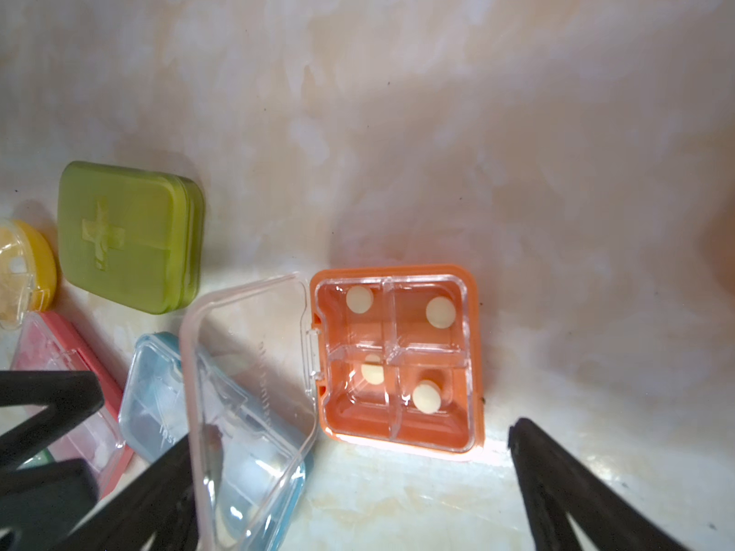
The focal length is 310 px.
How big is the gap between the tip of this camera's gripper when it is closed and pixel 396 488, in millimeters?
68

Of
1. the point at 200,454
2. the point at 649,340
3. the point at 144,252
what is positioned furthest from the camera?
the point at 144,252

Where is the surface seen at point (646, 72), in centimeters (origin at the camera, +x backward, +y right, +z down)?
(-10.5, 9.5, -6.5)

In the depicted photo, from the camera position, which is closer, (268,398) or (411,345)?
(411,345)

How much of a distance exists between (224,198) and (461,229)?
0.127 m

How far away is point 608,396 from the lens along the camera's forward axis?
11.6cm

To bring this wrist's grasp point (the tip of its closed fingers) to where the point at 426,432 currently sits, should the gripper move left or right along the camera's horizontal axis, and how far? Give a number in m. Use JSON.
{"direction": "right", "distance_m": 0.023}

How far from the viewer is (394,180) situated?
0.447 feet

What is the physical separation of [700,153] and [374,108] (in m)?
0.117

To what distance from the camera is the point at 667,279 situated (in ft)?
0.352

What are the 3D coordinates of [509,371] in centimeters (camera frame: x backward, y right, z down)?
(-12.7, 5.8, 3.6)

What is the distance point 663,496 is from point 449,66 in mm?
170

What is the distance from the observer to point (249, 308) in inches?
6.66

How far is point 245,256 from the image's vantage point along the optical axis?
0.167m

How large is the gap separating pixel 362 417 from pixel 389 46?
150 millimetres

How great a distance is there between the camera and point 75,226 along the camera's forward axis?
7.21 inches

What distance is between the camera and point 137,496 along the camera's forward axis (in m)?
0.068

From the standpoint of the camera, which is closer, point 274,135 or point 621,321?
point 621,321

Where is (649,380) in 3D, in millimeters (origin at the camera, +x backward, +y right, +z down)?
(-111, 100, 35)

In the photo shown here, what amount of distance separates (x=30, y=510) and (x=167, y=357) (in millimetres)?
87

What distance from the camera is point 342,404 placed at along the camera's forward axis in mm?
137

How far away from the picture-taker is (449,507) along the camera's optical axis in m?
0.139

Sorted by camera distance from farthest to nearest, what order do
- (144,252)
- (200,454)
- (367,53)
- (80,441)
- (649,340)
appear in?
(80,441)
(144,252)
(367,53)
(649,340)
(200,454)

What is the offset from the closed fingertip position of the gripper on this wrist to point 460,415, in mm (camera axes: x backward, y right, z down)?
(-22, 35, 0)

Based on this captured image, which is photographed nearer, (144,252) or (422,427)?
(422,427)

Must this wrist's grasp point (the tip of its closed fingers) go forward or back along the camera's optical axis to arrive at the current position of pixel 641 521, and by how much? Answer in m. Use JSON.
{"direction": "back", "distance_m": 0.035}

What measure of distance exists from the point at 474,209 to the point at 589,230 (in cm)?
4.1
